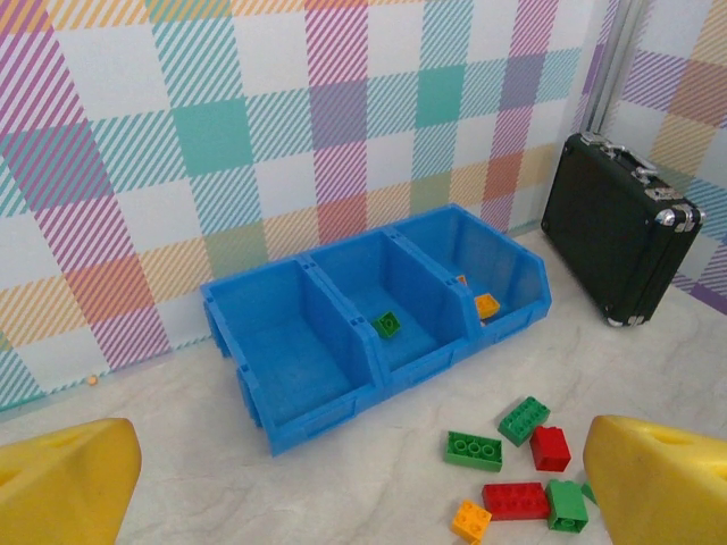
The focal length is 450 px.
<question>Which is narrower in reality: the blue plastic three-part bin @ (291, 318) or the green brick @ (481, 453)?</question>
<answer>The green brick.</answer>
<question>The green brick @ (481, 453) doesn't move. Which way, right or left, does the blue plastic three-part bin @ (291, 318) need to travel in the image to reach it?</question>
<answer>Right.</answer>
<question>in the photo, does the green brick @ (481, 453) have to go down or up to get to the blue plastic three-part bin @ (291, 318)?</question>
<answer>Up.</answer>
